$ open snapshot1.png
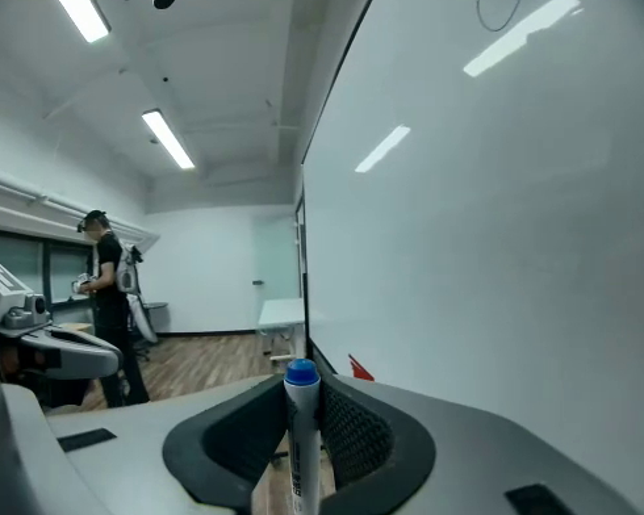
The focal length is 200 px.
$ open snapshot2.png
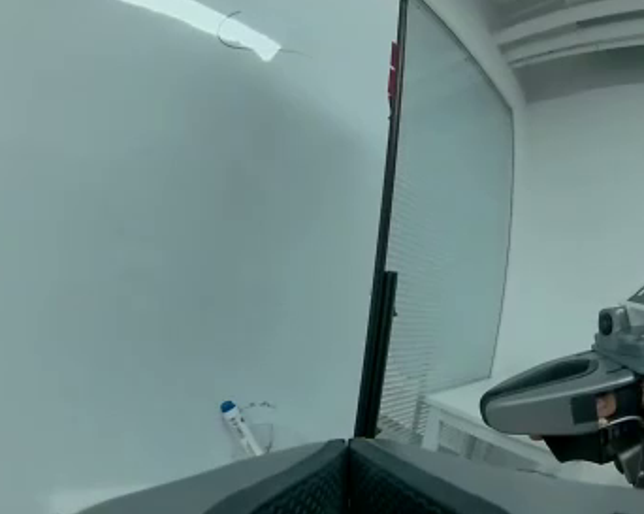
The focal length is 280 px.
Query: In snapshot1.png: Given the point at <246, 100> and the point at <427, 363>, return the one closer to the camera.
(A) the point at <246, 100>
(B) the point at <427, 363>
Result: B
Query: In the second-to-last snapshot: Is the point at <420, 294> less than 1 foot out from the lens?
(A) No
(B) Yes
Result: B
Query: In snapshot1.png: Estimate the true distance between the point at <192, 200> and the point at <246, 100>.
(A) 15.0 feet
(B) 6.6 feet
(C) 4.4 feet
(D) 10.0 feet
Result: B
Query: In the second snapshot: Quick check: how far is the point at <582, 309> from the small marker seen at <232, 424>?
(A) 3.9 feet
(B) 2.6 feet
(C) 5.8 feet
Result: C
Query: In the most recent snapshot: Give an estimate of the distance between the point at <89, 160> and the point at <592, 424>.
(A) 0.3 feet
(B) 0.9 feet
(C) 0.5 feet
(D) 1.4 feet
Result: D
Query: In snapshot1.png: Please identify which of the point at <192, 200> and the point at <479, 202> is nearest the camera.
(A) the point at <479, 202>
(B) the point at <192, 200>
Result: A
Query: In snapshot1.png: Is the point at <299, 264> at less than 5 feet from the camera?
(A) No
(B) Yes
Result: A
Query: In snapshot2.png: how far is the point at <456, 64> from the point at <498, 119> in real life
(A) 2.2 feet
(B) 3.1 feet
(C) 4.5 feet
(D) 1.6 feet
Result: D
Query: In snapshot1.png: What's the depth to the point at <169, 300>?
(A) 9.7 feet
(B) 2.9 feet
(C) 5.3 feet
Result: A
